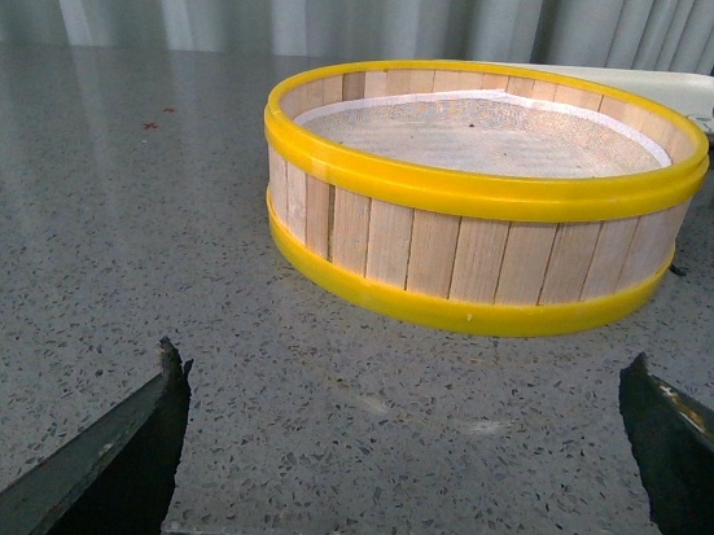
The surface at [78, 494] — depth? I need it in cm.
6.5cm
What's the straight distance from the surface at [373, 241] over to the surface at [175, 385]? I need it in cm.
12.7cm
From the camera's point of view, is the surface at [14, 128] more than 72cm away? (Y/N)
N
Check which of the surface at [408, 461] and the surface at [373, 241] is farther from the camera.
the surface at [373, 241]
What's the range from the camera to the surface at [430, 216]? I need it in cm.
19.2cm
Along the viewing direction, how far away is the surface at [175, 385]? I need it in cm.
9.1cm
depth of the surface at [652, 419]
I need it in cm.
9.0cm
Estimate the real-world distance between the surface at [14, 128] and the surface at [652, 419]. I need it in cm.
47.7cm
